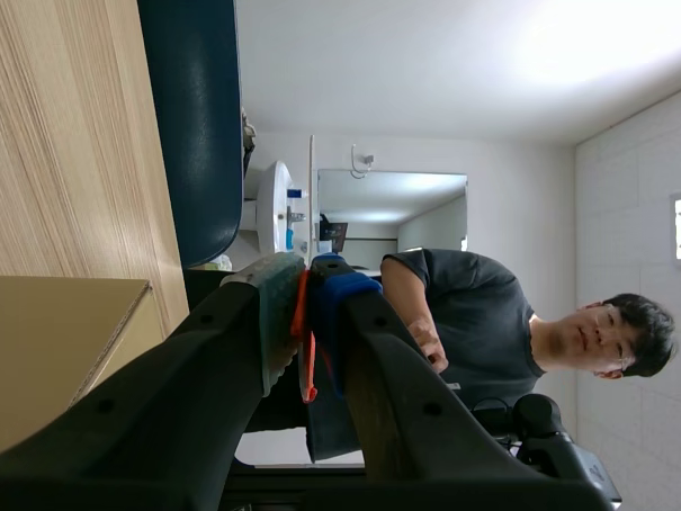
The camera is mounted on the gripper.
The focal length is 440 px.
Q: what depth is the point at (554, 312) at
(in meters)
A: 2.734 m
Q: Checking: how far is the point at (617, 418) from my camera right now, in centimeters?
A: 233.1 cm
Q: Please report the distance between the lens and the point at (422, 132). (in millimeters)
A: 2664 mm
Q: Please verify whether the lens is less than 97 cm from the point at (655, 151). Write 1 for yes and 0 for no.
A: 0
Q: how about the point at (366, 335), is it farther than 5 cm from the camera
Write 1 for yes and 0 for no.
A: 1
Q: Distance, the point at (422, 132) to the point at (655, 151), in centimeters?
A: 121.1 cm
